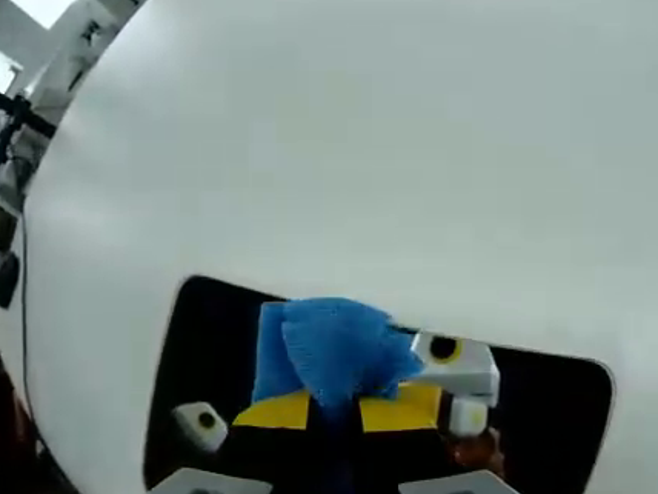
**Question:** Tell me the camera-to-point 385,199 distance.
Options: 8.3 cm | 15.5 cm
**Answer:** 15.5 cm

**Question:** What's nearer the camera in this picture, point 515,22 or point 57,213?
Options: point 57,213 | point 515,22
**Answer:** point 515,22

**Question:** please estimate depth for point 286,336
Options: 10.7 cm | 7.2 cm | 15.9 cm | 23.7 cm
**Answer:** 10.7 cm

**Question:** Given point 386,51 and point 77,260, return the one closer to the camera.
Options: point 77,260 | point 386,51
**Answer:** point 386,51

